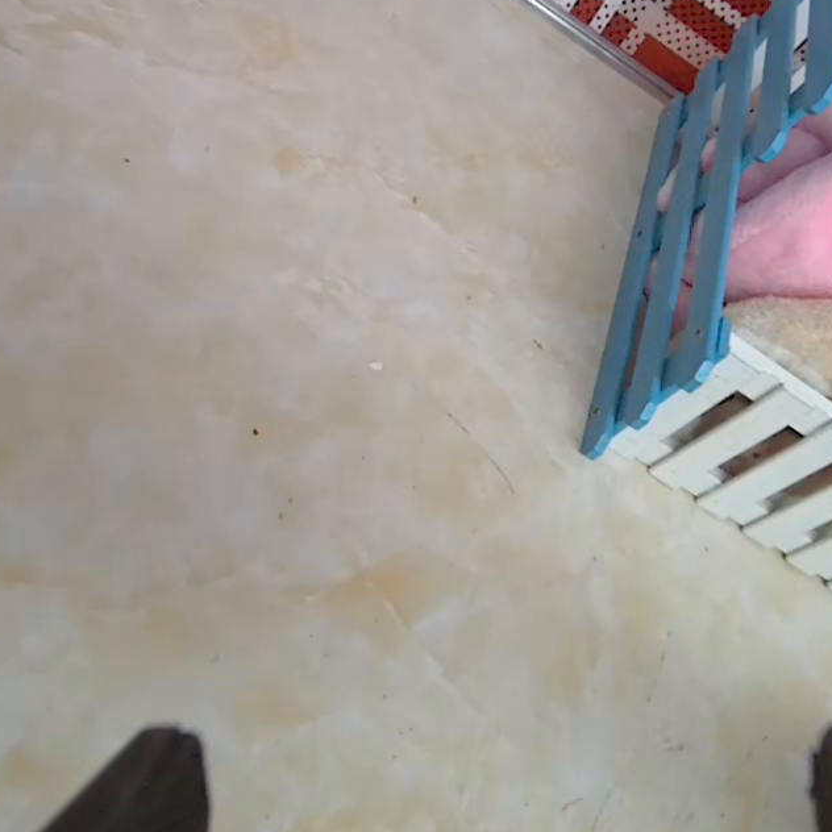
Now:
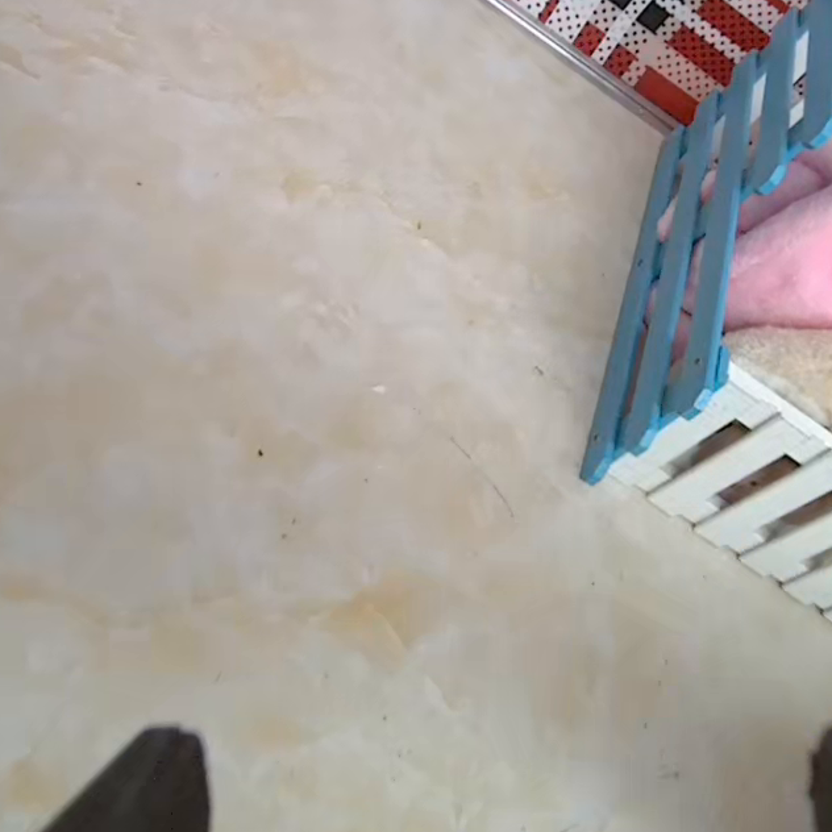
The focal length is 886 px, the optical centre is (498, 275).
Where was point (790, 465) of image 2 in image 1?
[793, 436]
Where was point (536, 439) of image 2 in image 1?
[536, 413]
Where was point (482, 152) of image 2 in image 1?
[478, 123]
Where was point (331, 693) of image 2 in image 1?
[330, 672]
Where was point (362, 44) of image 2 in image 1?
[355, 14]
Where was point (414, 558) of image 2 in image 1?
[413, 536]
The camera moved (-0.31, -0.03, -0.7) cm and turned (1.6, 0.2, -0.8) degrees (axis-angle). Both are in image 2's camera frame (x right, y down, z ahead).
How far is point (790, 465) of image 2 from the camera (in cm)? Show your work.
In image 1: (793, 436)
Lens distortion: small, but non-square pixels can throw off triangulation
Depth ≈ 45.3 cm
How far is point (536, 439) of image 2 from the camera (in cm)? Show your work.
In image 1: (536, 413)
Lens distortion: small, but non-square pixels can throw off triangulation
Depth ≈ 46.5 cm
